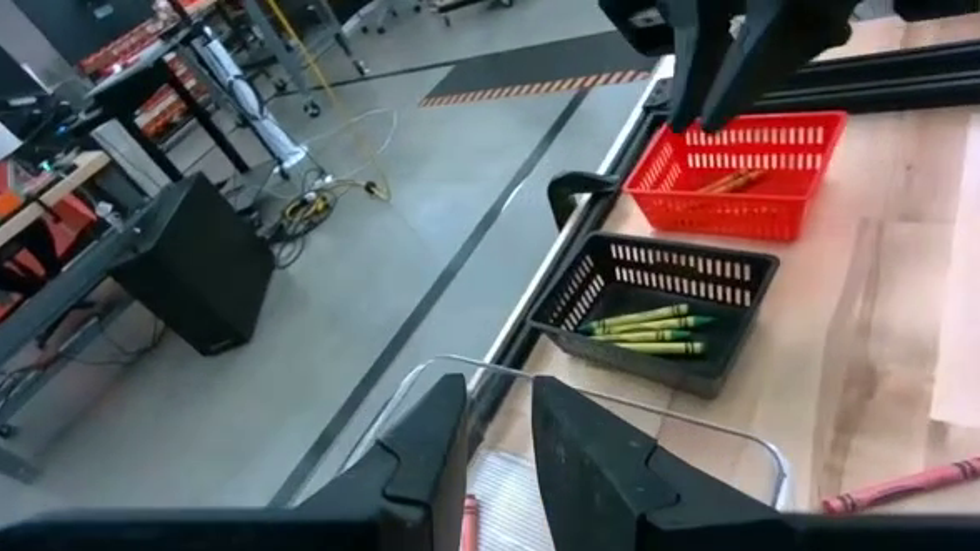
> My fingers need to get to the red crayon at (955, 473). Left or right, up or down, forward or back, by how much each? Use millimeters.
Right: 262 mm; down: 130 mm; forward: 145 mm.
